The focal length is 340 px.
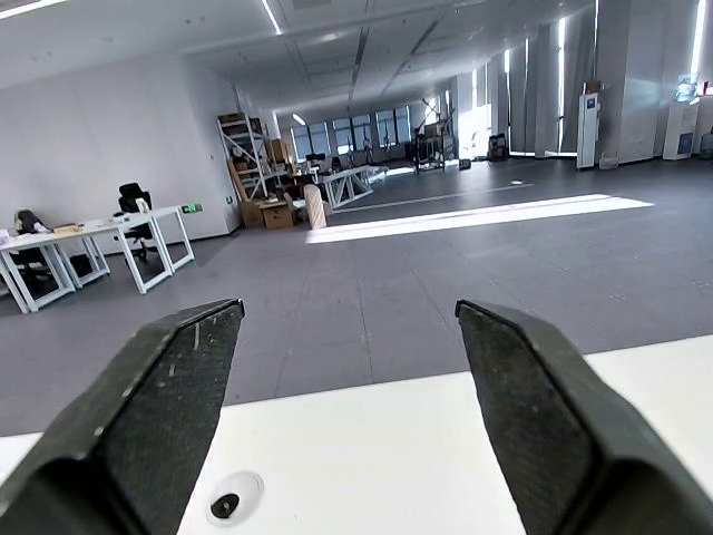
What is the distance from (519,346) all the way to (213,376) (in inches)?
2.79

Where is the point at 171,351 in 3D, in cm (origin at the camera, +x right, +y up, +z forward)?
(-3.6, -1.3, 6.8)

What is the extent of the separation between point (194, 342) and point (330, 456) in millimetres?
330

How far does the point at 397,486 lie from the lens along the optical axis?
319 mm

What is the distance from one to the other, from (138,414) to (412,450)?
343 mm

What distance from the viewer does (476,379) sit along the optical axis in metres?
0.090

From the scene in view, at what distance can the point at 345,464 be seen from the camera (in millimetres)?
351

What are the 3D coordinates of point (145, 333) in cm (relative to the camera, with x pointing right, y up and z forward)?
(-4.3, -0.9, 7.1)

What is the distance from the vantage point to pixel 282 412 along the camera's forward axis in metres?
0.433

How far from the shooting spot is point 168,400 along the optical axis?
0.217 ft

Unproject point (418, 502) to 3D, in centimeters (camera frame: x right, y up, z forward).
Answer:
(5.9, -19.1, 30.4)

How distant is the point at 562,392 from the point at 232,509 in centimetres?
36.2

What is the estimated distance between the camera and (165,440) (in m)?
0.065

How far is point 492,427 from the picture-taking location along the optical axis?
0.080 metres

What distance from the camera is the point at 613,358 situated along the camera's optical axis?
0.426 m

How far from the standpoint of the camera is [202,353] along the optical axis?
0.261 ft

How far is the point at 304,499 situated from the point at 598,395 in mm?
334
